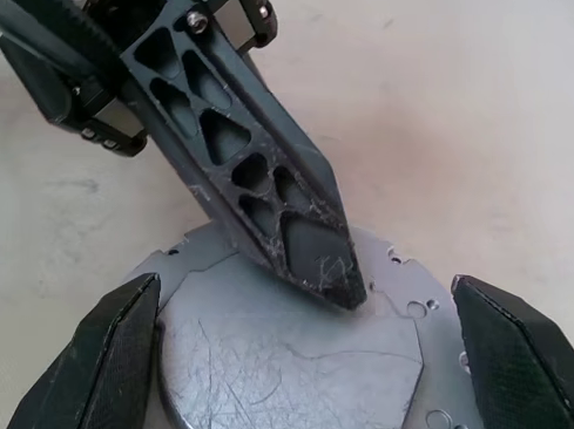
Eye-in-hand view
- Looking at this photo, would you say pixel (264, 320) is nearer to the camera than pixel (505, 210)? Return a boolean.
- true
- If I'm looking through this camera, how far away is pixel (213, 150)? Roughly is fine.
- 9 cm
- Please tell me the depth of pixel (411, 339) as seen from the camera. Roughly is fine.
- 10 cm
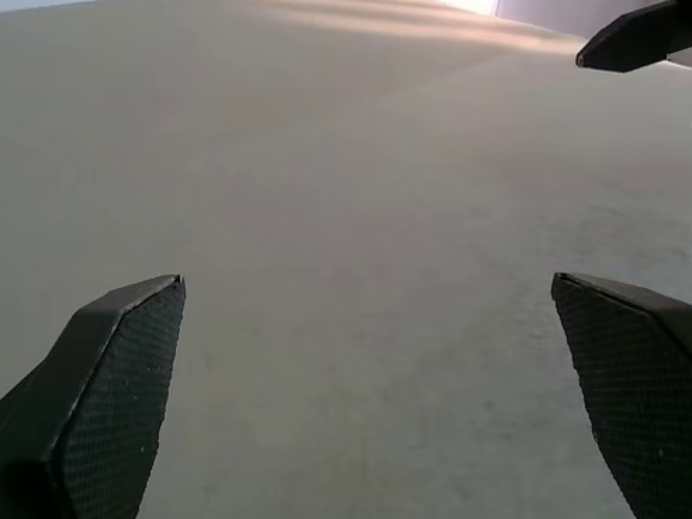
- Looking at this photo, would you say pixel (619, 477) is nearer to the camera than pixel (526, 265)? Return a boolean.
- true
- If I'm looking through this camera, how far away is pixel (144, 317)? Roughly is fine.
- 8 cm
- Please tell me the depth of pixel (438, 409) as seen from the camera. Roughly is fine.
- 20 cm
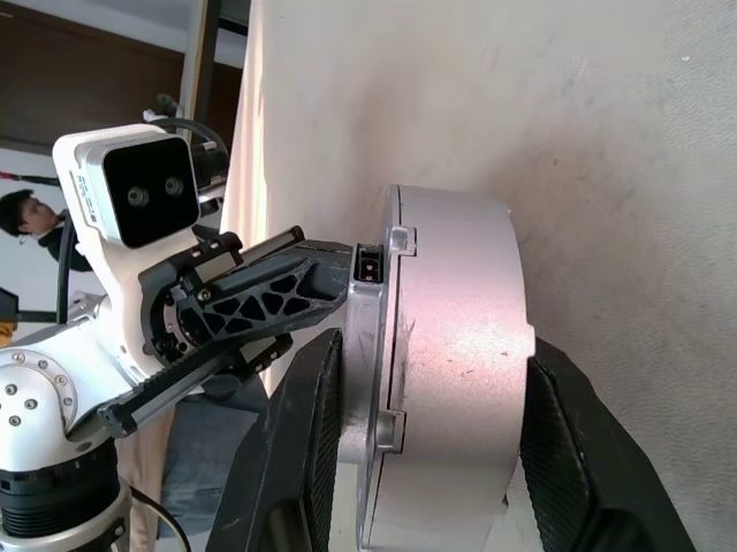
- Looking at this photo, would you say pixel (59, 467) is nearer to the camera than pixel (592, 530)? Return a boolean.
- false
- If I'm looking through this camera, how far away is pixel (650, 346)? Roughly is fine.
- 11 cm
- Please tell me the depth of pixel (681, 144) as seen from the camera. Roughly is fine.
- 10 cm
